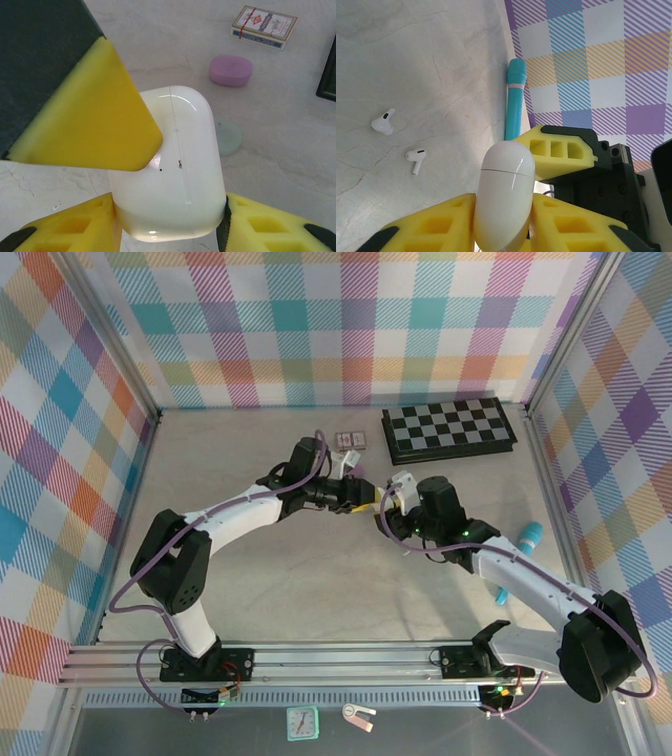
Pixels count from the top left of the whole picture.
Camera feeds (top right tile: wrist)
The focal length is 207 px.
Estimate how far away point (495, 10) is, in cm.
45.1
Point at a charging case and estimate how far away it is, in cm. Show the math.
Position in the image: (504, 168)
Edges: (476, 193), (531, 201)
Span in the image = sqrt((531 - 476)^2 + (201 - 193)^2) = 56 px
Real span ≈ 2.0 cm
Distance from the camera = focal length * real span / span in the image = 207 * 2.0 / 56 = 7.4 cm
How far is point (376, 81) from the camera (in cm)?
21.7
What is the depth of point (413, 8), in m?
0.260
